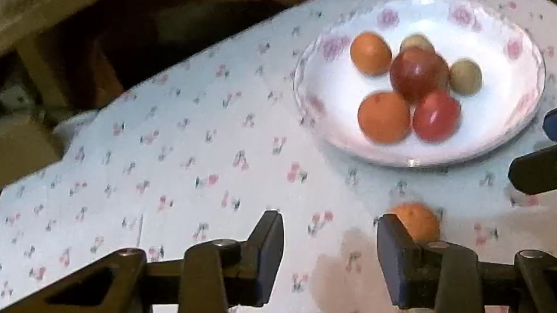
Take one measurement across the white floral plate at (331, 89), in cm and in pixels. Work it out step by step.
Physical size ≈ 17.7 cm
Opposite edges: (293, 84), (544, 79)
Apparent size = √((544 − 293)² + (84 − 79)²) = 251 px
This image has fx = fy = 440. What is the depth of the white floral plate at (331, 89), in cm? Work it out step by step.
Depth = focal length × physical size / apparent size = 440 × 17.7 / 251 = 31.0 cm
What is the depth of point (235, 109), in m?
0.353
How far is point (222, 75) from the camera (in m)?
0.390
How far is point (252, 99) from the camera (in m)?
0.359
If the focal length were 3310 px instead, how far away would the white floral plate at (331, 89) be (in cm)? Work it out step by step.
Depth = focal length × physical size / apparent size = 3310 × 17.7 / 251 = 233.4 cm
